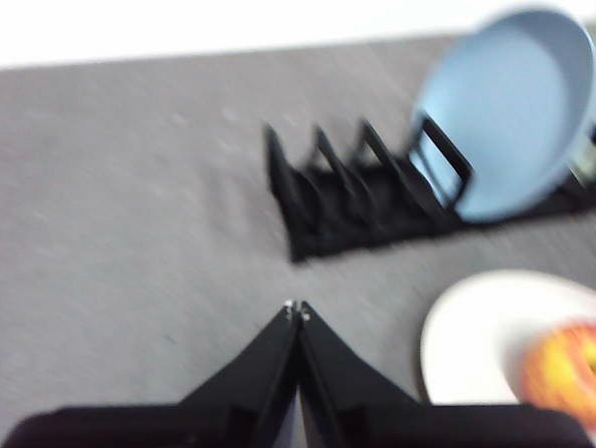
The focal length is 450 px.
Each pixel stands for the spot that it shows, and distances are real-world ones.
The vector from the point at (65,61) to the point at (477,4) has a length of 714 millimetres.
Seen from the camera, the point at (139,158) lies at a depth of 543 millimetres.
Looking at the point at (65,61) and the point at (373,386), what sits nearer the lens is the point at (373,386).
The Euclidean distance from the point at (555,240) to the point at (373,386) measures 460 millimetres.
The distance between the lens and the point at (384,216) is 455 millimetres.
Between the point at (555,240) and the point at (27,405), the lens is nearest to the point at (27,405).
